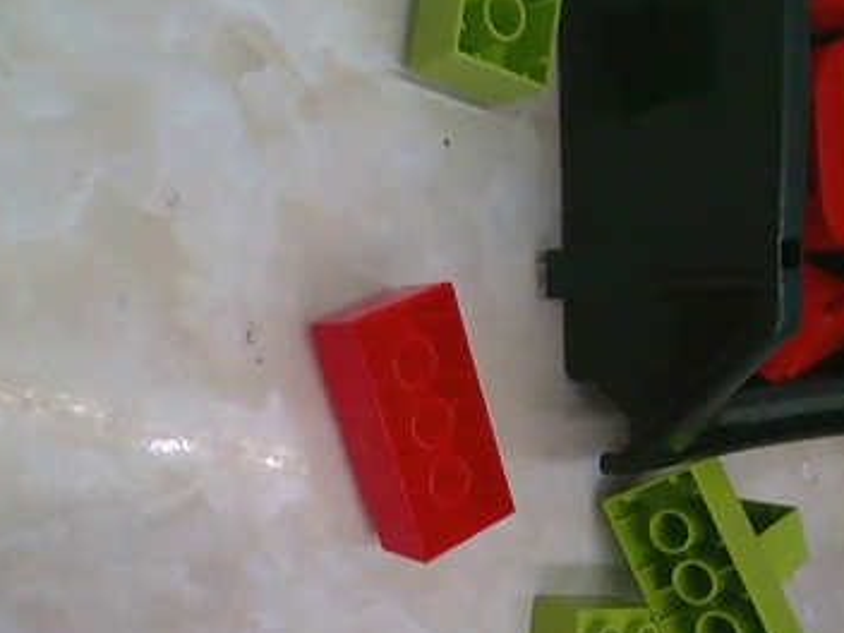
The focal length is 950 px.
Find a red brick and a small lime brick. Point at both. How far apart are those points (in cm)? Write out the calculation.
Red brick: at (413, 420), depth ≈ 23.3 cm
Small lime brick: at (490, 17), depth ≈ 24.4 cm
Gap in the image plane ≈ 10.7 cm
Depth gap = 24.4 - 23.3 = 1.1 cm
Total distance = √(gap in the image plane² + depth gap²) = √(10.7² + 1.1²) = 10.8 cm
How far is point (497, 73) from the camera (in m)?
0.237
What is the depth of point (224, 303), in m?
0.229
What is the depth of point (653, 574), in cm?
28.7
